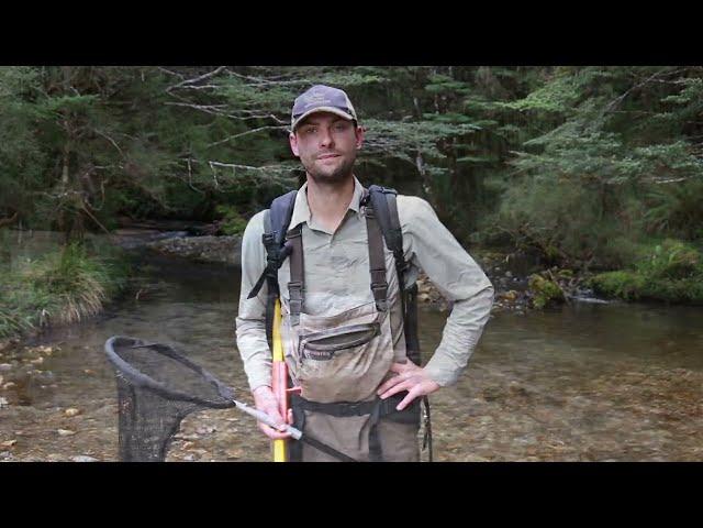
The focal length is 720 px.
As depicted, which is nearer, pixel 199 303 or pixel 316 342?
pixel 316 342

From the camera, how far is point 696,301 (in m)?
12.5

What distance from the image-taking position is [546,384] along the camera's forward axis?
8.08 m

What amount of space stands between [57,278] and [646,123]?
10195mm

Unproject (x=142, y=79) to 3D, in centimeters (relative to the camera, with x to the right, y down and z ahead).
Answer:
(-363, -319, 1255)

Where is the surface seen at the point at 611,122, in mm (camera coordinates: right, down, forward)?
(4681, -2544, 13047)

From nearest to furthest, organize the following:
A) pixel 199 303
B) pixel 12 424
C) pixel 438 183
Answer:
pixel 12 424, pixel 199 303, pixel 438 183

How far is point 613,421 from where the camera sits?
680 centimetres

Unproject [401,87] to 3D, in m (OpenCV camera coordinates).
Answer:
(1.29, -4.56, 18.72)

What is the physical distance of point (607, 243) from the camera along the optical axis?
46.8 ft

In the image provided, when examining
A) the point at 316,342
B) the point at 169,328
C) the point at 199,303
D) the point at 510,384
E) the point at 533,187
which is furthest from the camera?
the point at 533,187

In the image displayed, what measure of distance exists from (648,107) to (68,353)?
421 inches

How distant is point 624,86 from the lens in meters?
12.8

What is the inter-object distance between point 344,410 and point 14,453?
14.0ft

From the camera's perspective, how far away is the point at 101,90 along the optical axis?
12.3m

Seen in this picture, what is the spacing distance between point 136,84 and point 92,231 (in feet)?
10.5

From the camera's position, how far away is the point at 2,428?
6.24m

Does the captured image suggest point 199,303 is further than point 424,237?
Yes

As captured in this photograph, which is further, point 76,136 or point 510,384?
point 76,136

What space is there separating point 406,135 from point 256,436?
9.03 m

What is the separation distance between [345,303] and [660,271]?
12031 mm

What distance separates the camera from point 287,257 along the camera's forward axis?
2363 millimetres

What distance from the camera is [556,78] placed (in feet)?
43.5
